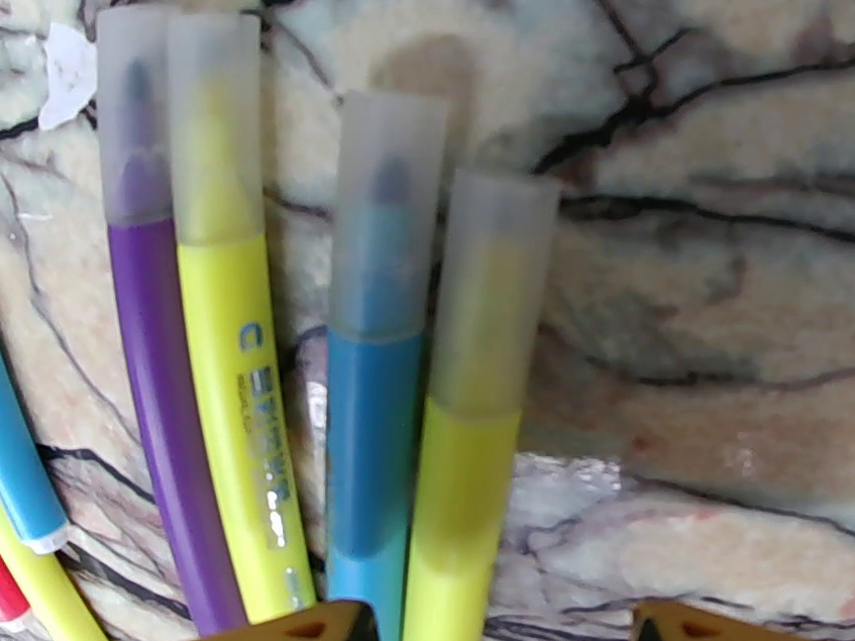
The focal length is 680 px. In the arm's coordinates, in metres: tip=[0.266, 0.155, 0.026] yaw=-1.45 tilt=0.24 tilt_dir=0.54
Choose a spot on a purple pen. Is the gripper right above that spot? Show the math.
Purple pen: at (129, 38)
Where the gripper would land: (534, 484)
Gap right in the picture ≈ -0.065 m
Gap up in the picture ≈ 0.079 m
Picture right, in the arm's axes = (cos(yaw), sin(yaw)) = (cos(-1.45), sin(-1.45)) = (0.121, -0.993)
Picture up, in the arm's axes = (-sin(yaw), cos(yaw)) = (0.993, 0.121)
Move = gap right × picture right + gap up × picture up = -0.065 × (0.121, -0.993) + 0.079 × (0.993, 0.121) = (0.071, 0.074) m
New position = tip + move = (0.266, 0.155) + (0.071, 0.074) = (0.337, 0.229) m
Length of the move = √(0.071² + 0.074²) = 0.103 m
Lined up (within 0.02 m)? 0.103 ≥ 0.02, so no
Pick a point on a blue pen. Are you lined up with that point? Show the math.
Blue pen: at (394, 135)
Where the gripper would land: (534, 484)
Gap right in the picture ≈ -0.020 m
Gap up in the picture ≈ 0.061 m
Picture right, in the arm's axes = (cos(yaw), sin(yaw)) = (cos(-1.45), sin(-1.45)) = (0.121, -0.993)
Picture up, in the arm's axes = (-sin(yaw), cos(yaw)) = (0.993, 0.121)
Move = gap right × picture right + gap up × picture up = -0.020 × (0.121, -0.993) + 0.061 × (0.993, 0.121) = (0.058, 0.027) m
New position = tip + move = (0.266, 0.155) + (0.058, 0.027) = (0.324, 0.182) m
Length of the move = √(0.058² + 0.027²) = 0.064 m
Lined up (within 0.02 m)? 0.064 ≥ 0.02, so no
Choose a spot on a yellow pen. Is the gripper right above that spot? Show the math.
Yellow pen: at (214, 61)
Where the gripper would land: (534, 484)
Gap right in the picture ≈ -0.047 m
Gap up in the picture ≈ 0.073 m
Picture right, in the arm's axes = (cos(yaw), sin(yaw)) = (cos(-1.45), sin(-1.45)) = (0.121, -0.993)
Picture up, in the arm's axes = (-sin(yaw), cos(yaw)) = (0.993, 0.121)
Move = gap right × picture right + gap up × picture up = -0.047 × (0.121, -0.993) + 0.073 × (0.993, 0.121) = (0.067, 0.056) m
New position = tip + move = (0.266, 0.155) + (0.067, 0.056) = (0.333, 0.211) m
Length of the move = √(0.067² + 0.056²) = 0.087 m
Lined up (within 0.02 m)? 0.087 ≥ 0.02, so no
